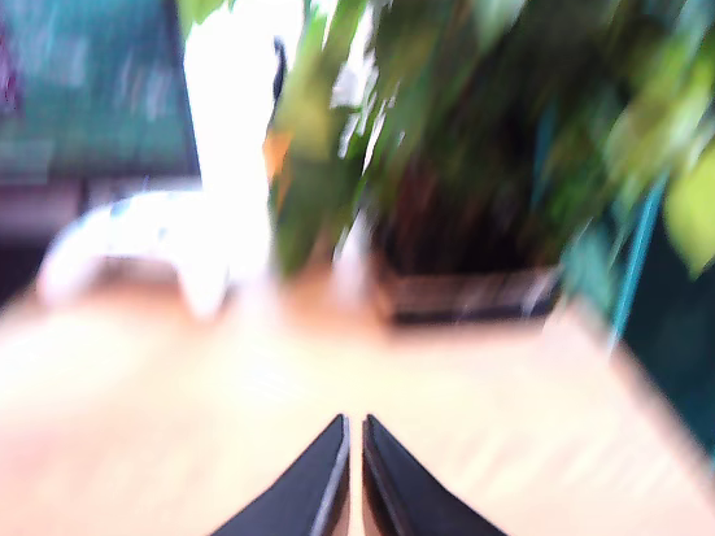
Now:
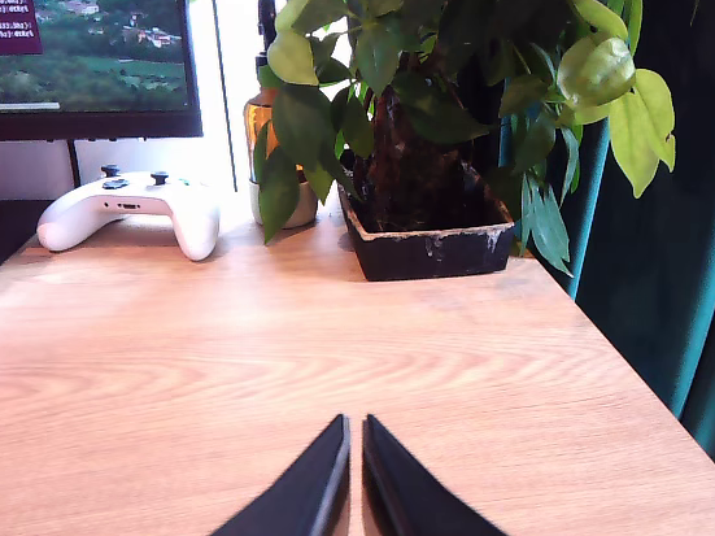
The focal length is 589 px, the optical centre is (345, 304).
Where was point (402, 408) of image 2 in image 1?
hidden
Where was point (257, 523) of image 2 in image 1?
on the gripper
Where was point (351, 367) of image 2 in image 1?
hidden
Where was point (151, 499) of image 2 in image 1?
out of view
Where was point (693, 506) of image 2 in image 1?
out of view
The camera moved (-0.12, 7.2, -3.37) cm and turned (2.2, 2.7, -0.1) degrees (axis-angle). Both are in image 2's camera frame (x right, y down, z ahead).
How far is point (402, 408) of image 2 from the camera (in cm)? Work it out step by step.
Match in image 1: hidden, so can't triangulate
Depth ≈ 34.1 cm
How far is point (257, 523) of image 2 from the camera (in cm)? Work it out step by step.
Match in image 1: it moves with the camera, so can't triangulate
Depth ≈ 8.5 cm
